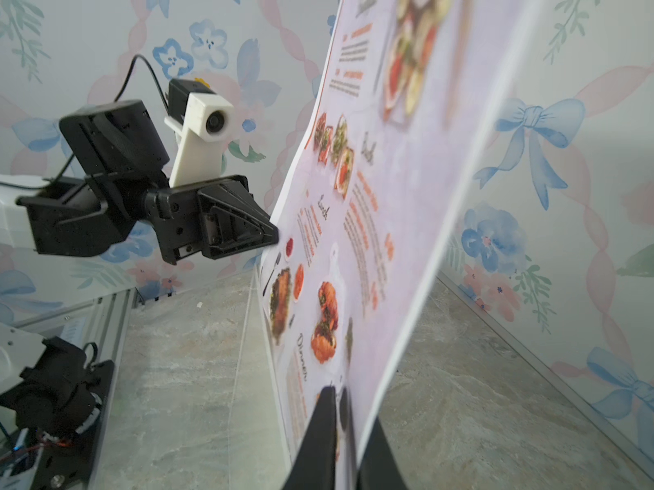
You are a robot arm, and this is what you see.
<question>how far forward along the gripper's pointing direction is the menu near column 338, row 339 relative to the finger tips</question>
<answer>0.020m</answer>
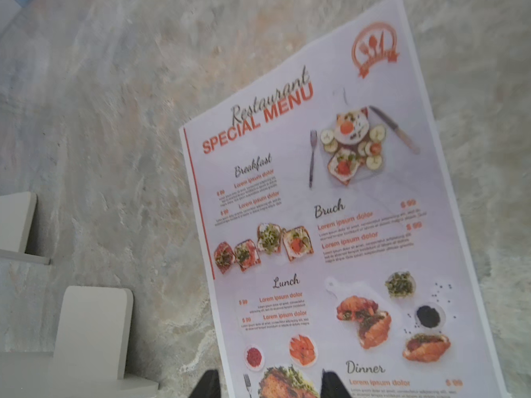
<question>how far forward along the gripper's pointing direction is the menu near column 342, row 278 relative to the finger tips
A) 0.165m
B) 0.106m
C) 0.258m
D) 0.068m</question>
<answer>B) 0.106m</answer>
